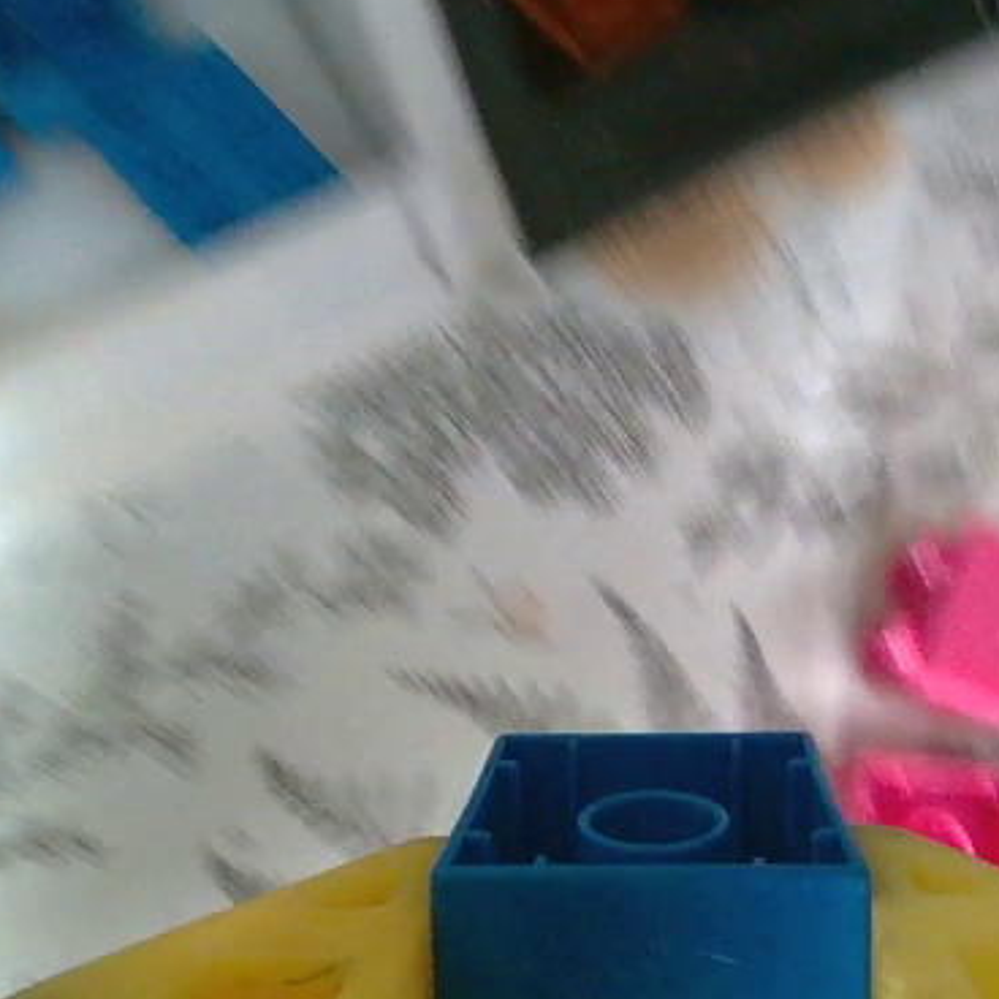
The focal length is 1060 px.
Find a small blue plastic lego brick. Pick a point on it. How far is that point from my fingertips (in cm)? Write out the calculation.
Where the fingertips would meet: pixel (654, 888), depth ≈ 9.4 cm
Small blue plastic lego brick: pixel (652, 899), depth ≈ 7.4 cm
Forward = object depth − fingertip depth = 7.4 − 9.4 = -2.0 cm
Right of the fingertips ≈ 0.0 cm
Down from the fingertips ≈ -0.6 cm
Total distance = √(forward² + right² + down²) = √((-2.0)² + 0.0² + (-0.6)²) = 2.1 cm
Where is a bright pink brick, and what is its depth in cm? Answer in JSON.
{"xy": [959, 804], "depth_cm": 18.7}
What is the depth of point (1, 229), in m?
0.218
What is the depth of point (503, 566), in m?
0.212
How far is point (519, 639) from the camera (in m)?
0.209
